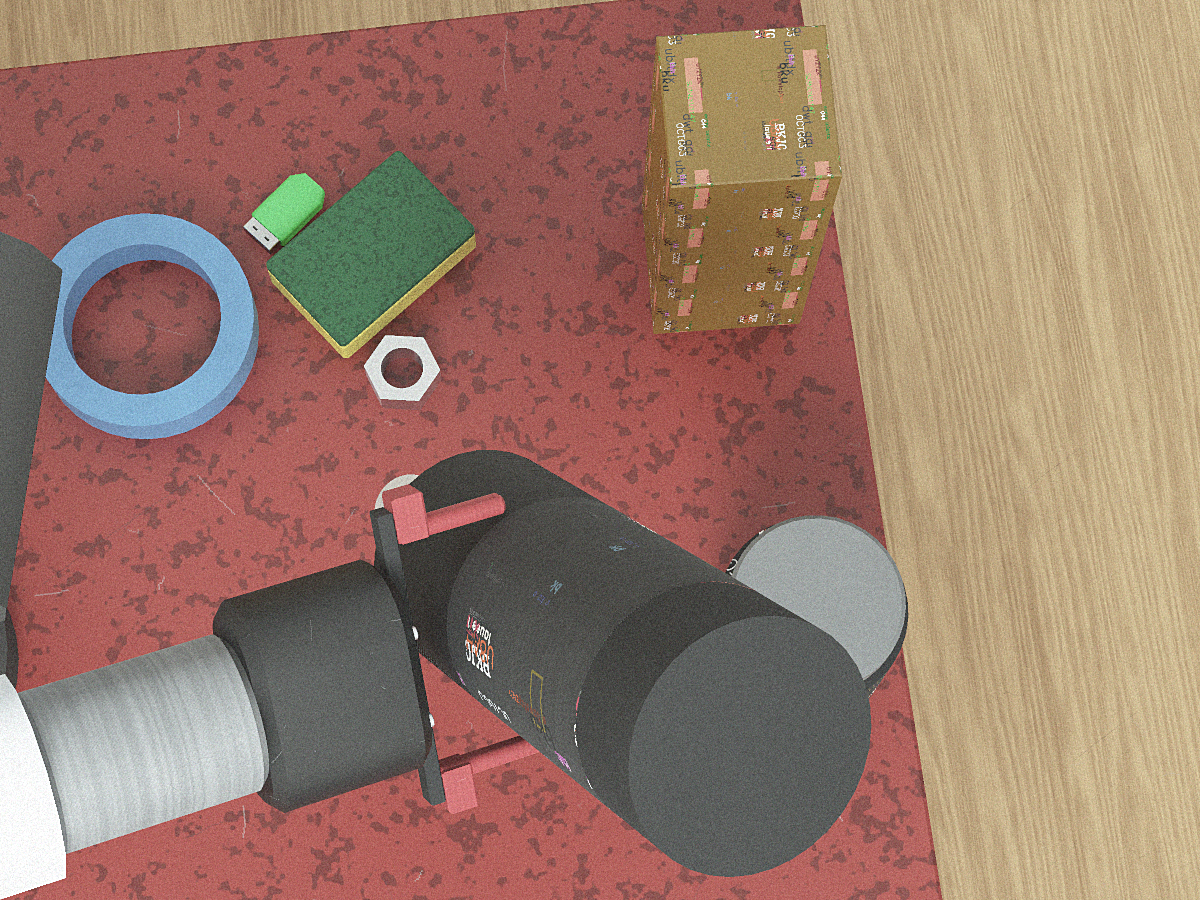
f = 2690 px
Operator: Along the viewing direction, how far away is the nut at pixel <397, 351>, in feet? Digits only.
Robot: 4.3
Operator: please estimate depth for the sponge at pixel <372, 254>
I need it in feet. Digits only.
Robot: 4.3
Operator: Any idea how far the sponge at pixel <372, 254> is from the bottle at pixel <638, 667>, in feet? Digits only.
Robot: 1.6
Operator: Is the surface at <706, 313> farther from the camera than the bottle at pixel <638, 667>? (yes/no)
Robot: Yes
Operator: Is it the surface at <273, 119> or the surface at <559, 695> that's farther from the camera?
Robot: surface at <273, 119>
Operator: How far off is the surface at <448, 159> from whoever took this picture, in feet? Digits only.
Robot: 4.4
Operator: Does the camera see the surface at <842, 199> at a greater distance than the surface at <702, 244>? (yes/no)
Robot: Yes
